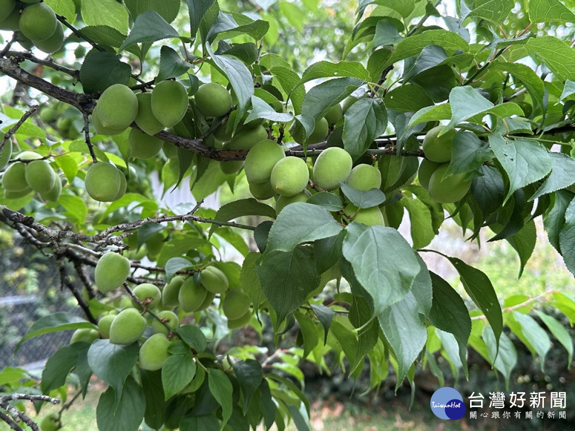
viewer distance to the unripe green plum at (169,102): 495 millimetres
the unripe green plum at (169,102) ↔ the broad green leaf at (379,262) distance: 220 millimetres
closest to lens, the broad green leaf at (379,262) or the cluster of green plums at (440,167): the broad green leaf
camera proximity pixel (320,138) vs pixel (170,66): pixel (170,66)
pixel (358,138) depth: 491 millimetres
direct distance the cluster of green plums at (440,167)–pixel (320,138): 118 millimetres
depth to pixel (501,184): 474 millimetres
